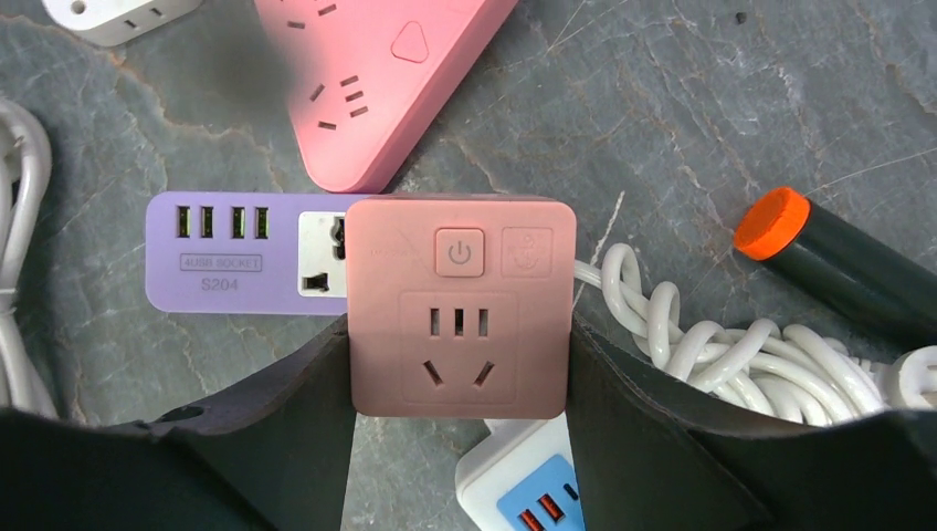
The pink cube socket adapter seen at (460,259) or the orange cap seen at (772,224), which is larger in reality?
Options: the pink cube socket adapter | the orange cap
the pink cube socket adapter
Which direction, right or left, would a robot push the purple power strip seen at (222,235) to get it to the orange cap seen at (772,224)?
Options: right | left
right
If the pink cube socket adapter seen at (460,259) were pushed to the orange cap seen at (772,224), would it move closer to the viewer or farther from the viewer?
Options: farther | closer
farther
Someone wants to drag the orange cap seen at (772,224) to the white plug seen at (105,21). Do they drag it right or left in the picture?
Options: right | left
left
